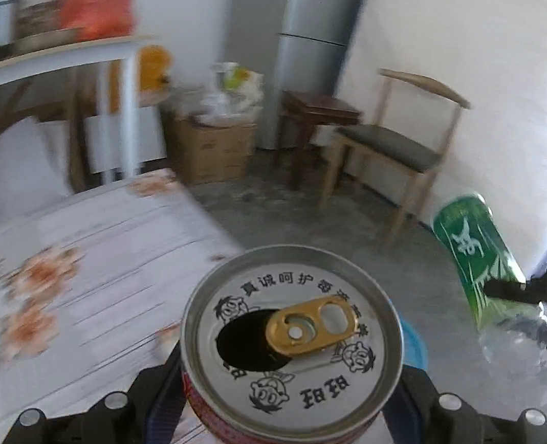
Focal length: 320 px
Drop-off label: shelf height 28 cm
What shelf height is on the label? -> 28 cm
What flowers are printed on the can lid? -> Roses
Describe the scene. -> A gripper holds a drink can up close, seen from its top, beside a surface with a pale floral cover. Behind it is a room with a grey floor, a wooden chair with a dark seat, a small dark wooden stool and a cardboard box. A green object with a white design is at the right.
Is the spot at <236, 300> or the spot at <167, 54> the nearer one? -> The spot at <236, 300>.
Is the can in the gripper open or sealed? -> The can is open, with a dark hole in its lid.
